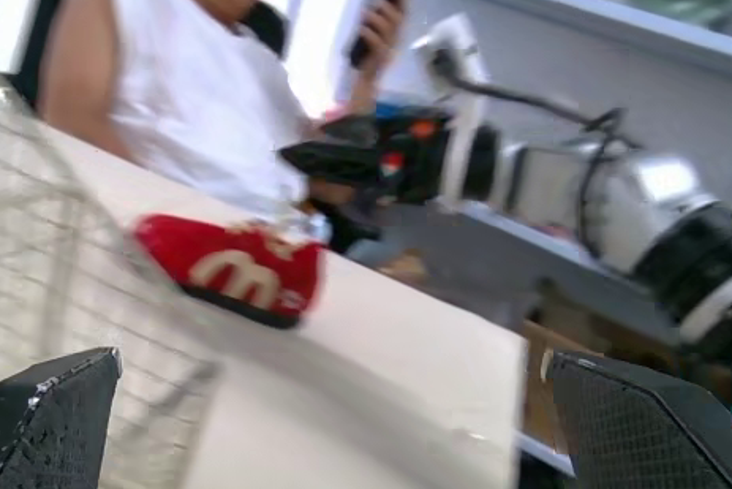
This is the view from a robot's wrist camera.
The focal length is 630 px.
Input: What would the shoe at pixel (241, 268) measure tip to tip? Write numbers in words.
Output: Six inches
Input: Need to know the nearer one: the shoe at pixel (241, 268) or the white shirt.
Output: The shoe
Input: Check whether the shoe at pixel (241, 268) measures more than 2 inches from side to side. Yes or no?
Output: Yes
